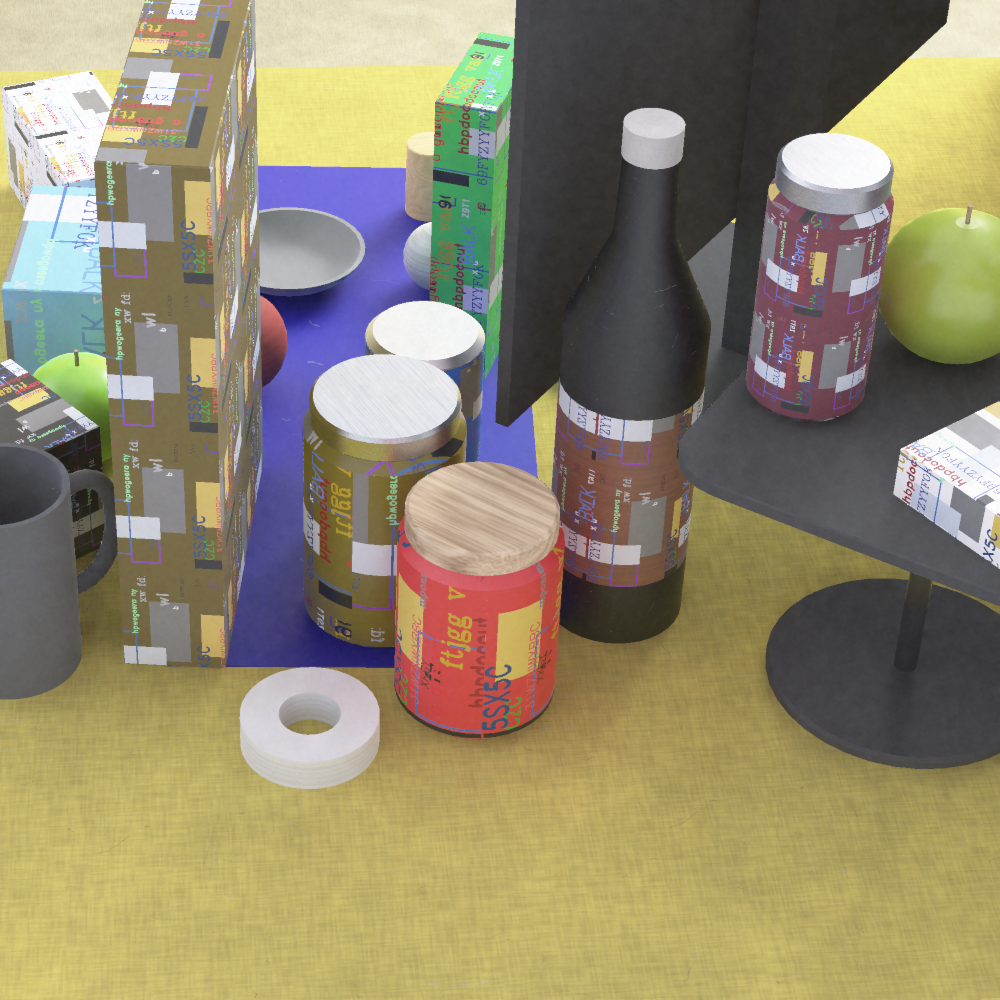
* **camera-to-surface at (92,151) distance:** 1.7 m
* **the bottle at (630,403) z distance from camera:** 1.3 m
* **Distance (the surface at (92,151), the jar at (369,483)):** 0.4 m
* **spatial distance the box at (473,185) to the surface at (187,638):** 0.3 m
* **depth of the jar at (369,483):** 1.3 m
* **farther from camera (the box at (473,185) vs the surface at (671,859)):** the box at (473,185)
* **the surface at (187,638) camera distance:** 1.4 m
